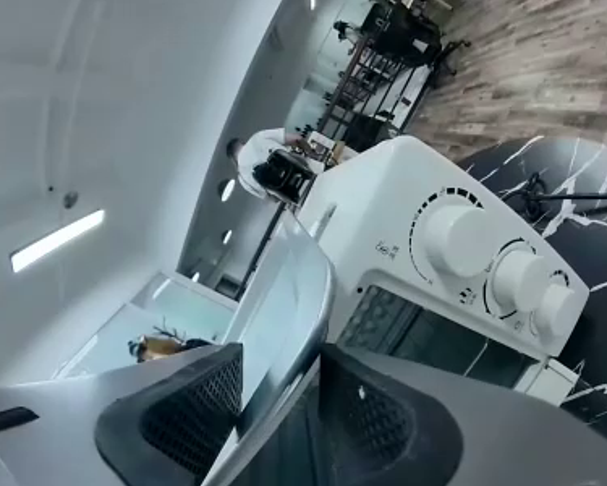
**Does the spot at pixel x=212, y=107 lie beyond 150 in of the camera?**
no

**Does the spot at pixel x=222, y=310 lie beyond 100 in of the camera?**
yes

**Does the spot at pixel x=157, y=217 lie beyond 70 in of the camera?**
yes

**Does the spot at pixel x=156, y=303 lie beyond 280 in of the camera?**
no

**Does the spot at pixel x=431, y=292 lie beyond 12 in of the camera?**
no

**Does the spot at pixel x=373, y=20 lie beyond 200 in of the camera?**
no

